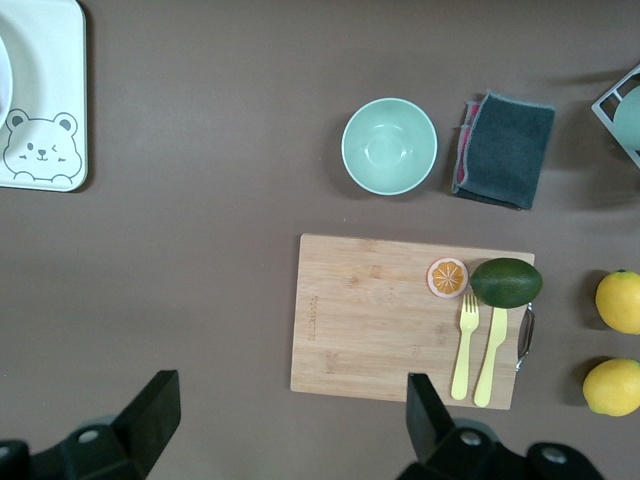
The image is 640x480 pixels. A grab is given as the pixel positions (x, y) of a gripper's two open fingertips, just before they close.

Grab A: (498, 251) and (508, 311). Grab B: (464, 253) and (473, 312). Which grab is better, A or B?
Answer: A

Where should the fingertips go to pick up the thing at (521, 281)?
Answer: [[500, 251], [503, 311]]

